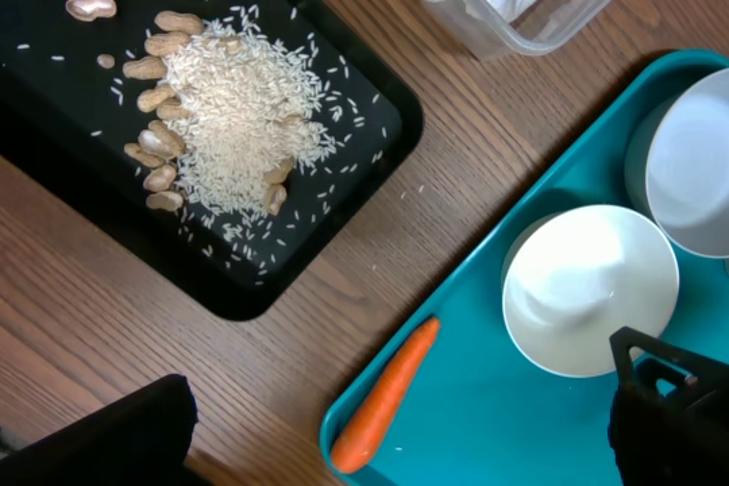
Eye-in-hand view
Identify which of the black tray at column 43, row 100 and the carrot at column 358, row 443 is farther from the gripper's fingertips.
The black tray

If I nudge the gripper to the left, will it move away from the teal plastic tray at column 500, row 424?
Yes

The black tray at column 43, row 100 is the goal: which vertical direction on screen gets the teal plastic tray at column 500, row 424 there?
Up

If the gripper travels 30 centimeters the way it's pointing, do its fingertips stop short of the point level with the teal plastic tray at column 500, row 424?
No

